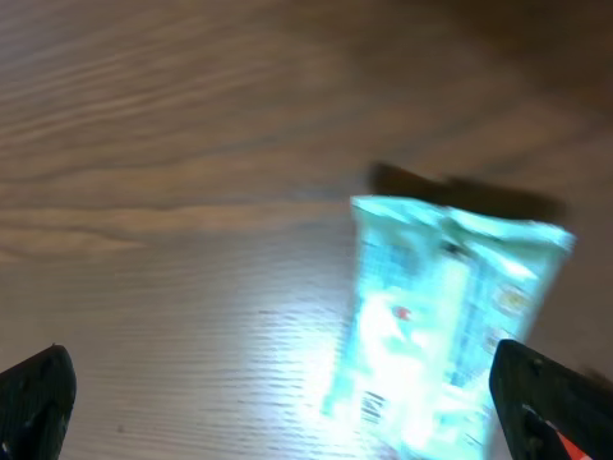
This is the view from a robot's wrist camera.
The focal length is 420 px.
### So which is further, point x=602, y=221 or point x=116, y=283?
point x=116, y=283

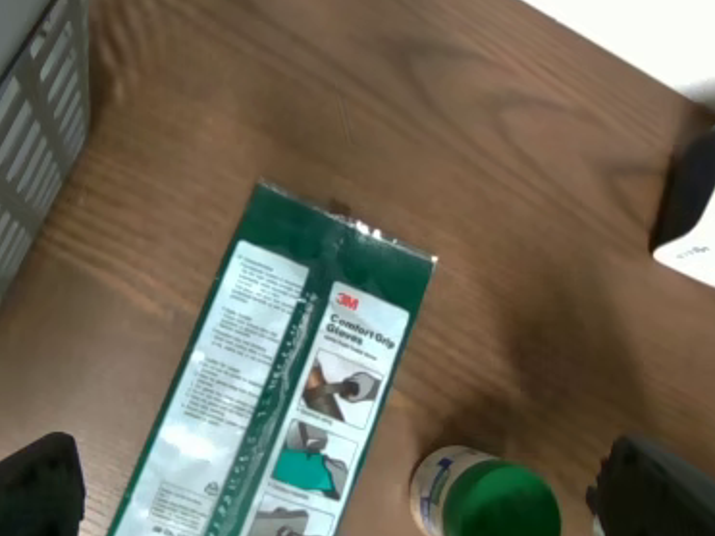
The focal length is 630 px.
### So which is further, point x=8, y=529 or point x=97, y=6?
point x=97, y=6

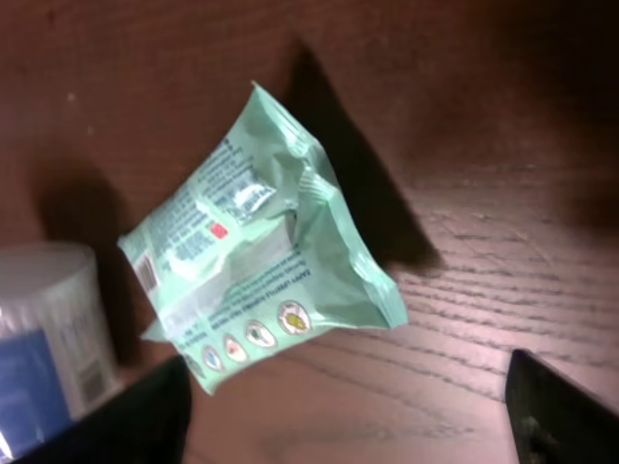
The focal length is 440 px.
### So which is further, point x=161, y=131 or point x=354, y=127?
point x=161, y=131

